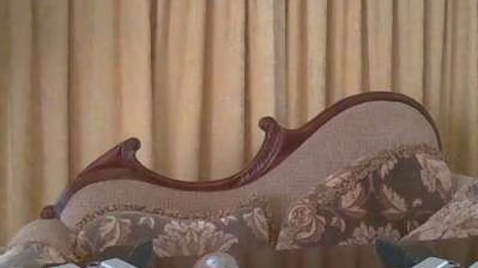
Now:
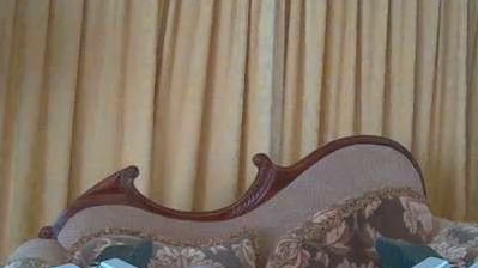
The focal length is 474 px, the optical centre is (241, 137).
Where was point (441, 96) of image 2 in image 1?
[452, 46]
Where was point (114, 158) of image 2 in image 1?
[114, 130]
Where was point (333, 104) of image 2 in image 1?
[339, 61]
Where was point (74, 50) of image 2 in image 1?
[63, 19]
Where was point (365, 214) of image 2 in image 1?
[381, 175]
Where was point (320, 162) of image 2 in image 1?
[329, 122]
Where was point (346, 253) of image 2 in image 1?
[363, 216]
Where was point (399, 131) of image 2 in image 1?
[409, 85]
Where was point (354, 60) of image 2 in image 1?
[359, 12]
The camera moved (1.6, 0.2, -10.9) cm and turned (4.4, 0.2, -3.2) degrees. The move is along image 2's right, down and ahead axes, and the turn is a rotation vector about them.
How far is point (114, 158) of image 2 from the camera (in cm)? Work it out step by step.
In image 1: (114, 130)
Lens distortion: small
Corrected for the turn = (114, 130) rotated by (-4.4, -0.2, 3.2) degrees = (112, 159)
Disparity in x = 112 − 114 = -2 px, too small to triangulate
Estimated depth ≈ 249.6 cm
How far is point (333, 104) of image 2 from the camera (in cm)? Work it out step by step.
In image 1: (339, 61)
Lens distortion: small
Corrected for the turn = (339, 61) rotated by (-4.4, -0.2, 3.2) degrees = (339, 103)
Disparity in x = 339 − 333 = 6 px, too small to triangulate
Estimated depth ≈ 276.1 cm
